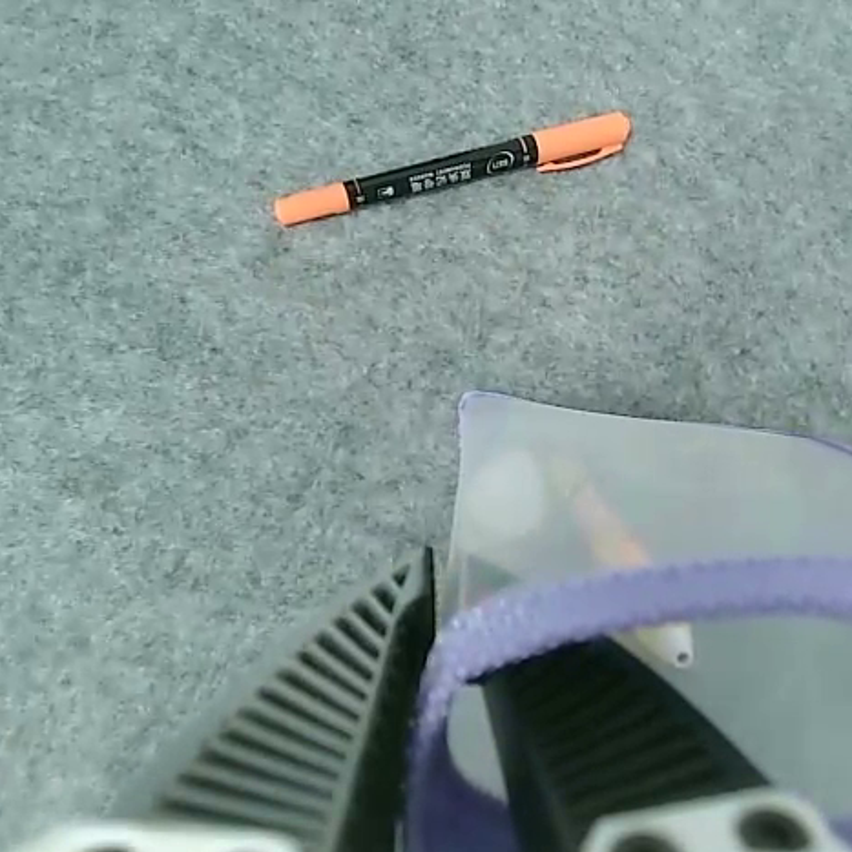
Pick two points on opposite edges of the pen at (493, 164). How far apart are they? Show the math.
Real size ~ 14.1 cm
Edge pixels: (278, 218), (630, 130)
Size in the image = sqrt((630 - 278)**2 + (218 - 130)**2) = 363 px
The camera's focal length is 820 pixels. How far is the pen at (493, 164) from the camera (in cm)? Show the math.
Distance = focal length * real size / size in the image = 820 * 14.1 / 363 = 31.9 cm
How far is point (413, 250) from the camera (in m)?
0.306
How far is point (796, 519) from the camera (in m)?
0.295
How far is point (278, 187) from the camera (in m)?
0.301
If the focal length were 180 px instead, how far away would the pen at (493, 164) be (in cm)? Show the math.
Distance = focal length * real size / size in the image = 180 * 14.1 / 363 = 7.0 cm
